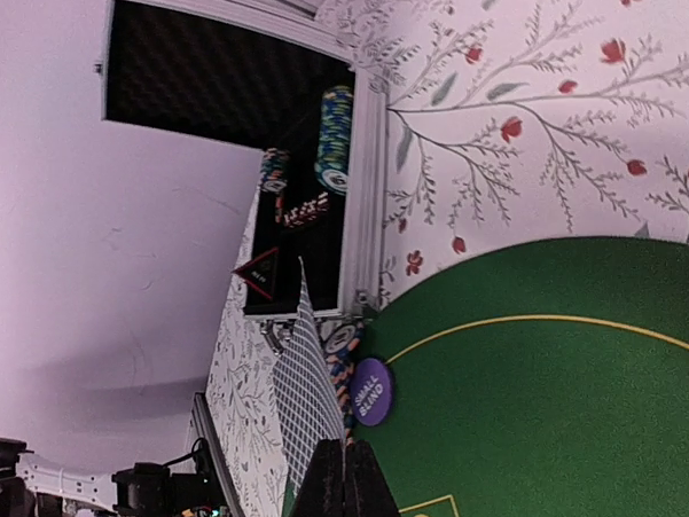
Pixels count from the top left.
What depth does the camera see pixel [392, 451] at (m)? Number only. 0.227
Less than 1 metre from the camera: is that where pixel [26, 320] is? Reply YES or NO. YES.
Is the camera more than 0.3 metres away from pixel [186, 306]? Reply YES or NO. YES.
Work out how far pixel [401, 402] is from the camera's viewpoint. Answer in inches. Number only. 9.1
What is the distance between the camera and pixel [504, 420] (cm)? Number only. 16.7
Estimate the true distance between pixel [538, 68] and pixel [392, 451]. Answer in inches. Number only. 9.7
